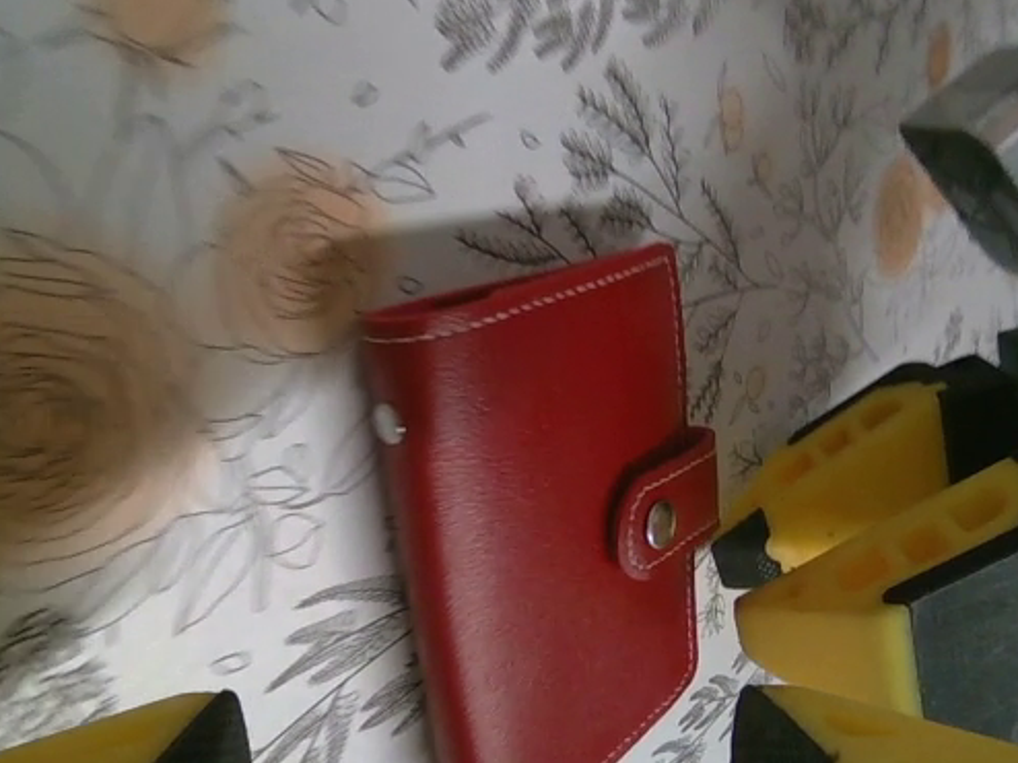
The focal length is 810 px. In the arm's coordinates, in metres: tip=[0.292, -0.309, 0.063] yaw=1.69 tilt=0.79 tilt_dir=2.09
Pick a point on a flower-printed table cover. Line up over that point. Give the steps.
Flower-printed table cover: at (122, 170)
Where the gripper would land: (289, 615)
Error right in the picture ≈ -0.020 m
Error up in the picture ≈ 0.066 m
Picture right, in the arm's axes = (cos(yaw), sin(yaw)) = (cos(1.69), sin(1.69)) = (-0.119, 0.993)
Picture up, in the arm's axes = (-sin(yaw), cos(yaw)) = (-0.993, -0.119)
Move = error right * picture right + error up * picture up = -0.020 * (-0.119, 0.993) + 0.066 * (-0.993, -0.119) = (-0.063, -0.028) m
Target = tip + move = (0.292, -0.309) + (-0.063, -0.028) = (0.229, -0.337) m
Distance to move = sqrt((-0.063)^2 + (-0.028)^2) = 0.069 m
Lined up before the move (within 0.02 m)? 0.069 >= 0.02, so no
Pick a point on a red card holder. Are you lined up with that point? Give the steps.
Red card holder: at (547, 469)
Where the gripper would land: (289, 615)
Error right in the picture ≈ 0.041 m
Error up in the picture ≈ 0.019 m
Picture right, in the arm's axes = (cos(yaw), sin(yaw)) = (cos(1.69), sin(1.69)) = (-0.119, 0.993)
Picture up, in the arm's axes = (-sin(yaw), cos(yaw)) = (-0.993, -0.119)
Move = error right * picture right + error up * picture up = 0.041 * (-0.119, 0.993) + 0.019 * (-0.993, -0.119) = (-0.024, 0.038) m
Target = tip + move = (0.292, -0.309) + (-0.024, 0.038) = (0.268, -0.271) m
Distance to move = sqrt((-0.024)^2 + 0.038^2) = 0.045 m
Lined up (within 0.02 m)? 0.045 >= 0.02, so no
